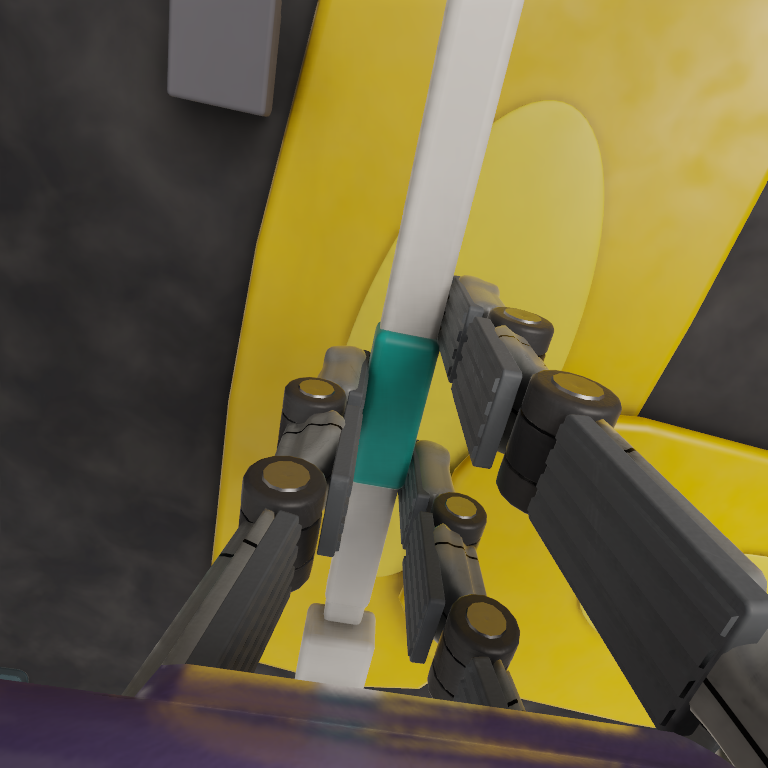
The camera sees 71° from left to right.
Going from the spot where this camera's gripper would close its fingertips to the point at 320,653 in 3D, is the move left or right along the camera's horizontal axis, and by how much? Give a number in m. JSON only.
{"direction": "left", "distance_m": 0.025}

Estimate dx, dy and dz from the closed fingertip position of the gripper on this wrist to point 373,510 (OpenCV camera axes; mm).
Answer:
(-6, 31, 23)

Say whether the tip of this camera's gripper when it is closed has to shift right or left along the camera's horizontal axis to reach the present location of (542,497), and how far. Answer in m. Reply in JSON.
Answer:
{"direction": "right", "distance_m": 0.022}

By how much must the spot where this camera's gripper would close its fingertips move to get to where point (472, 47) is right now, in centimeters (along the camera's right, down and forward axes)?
(1.6, -8.2, -3.0)

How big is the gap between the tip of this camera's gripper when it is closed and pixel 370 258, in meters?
0.149

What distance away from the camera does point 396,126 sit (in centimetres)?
25.0

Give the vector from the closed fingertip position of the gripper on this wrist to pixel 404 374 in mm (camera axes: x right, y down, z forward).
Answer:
(3, -11, 0)

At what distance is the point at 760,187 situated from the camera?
263mm

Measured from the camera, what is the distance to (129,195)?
0.276m

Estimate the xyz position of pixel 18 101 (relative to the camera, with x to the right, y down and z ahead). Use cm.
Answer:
(-17.5, -13.6, 25.7)

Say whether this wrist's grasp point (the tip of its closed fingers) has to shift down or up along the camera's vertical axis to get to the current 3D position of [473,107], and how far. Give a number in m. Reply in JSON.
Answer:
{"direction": "up", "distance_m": 0.071}

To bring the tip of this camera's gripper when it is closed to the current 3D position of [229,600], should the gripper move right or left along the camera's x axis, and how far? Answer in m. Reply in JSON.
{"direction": "left", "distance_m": 0.023}

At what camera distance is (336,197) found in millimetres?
263

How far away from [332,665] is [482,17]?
19.9 cm

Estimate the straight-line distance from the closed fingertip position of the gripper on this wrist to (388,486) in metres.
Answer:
0.027

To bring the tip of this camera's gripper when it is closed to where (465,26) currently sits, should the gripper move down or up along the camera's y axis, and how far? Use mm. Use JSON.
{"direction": "up", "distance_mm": 85}

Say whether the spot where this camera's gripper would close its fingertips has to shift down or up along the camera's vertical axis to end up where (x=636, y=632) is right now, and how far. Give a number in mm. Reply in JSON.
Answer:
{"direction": "down", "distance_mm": 20}

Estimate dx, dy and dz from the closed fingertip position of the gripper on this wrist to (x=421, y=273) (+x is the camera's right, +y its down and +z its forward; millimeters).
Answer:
(7, -37, -9)
